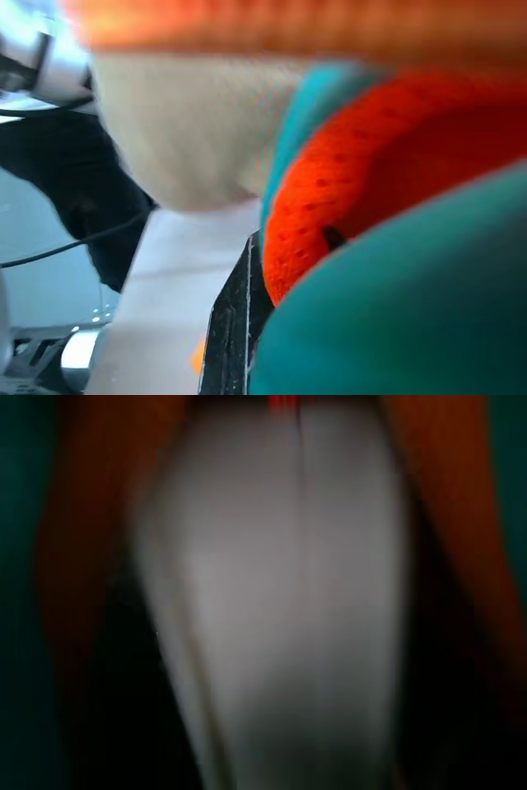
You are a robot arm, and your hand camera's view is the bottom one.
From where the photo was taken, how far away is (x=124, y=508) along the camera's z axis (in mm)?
56

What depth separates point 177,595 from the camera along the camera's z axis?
0.06m

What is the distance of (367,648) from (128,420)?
0.184ft

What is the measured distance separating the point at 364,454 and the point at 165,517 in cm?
3.7

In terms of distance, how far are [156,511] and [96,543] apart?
0.040 feet

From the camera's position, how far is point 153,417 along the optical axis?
0.05 meters

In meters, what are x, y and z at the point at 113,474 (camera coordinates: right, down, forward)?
(-0.026, -0.020, 0.055)

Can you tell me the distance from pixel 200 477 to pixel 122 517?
16mm

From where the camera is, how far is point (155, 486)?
0.06m

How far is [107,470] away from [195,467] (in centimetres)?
1.5

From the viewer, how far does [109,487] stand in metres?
0.06

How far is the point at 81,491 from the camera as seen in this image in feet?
0.19

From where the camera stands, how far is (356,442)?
54 mm

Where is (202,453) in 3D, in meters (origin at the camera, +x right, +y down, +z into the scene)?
(-0.010, -0.024, 0.056)

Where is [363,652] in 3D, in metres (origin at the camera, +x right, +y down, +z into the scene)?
(0.018, 0.011, 0.058)

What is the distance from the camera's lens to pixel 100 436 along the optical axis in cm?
5.4

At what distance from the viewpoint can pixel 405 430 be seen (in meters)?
0.05
